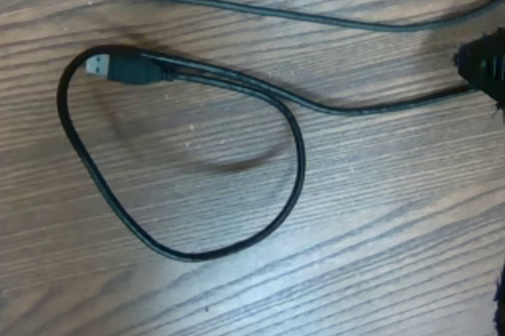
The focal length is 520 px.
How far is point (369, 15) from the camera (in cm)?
29.0
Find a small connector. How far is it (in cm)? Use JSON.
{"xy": [125, 68], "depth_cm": 28.0}
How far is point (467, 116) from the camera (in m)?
0.31
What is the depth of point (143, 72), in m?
0.28
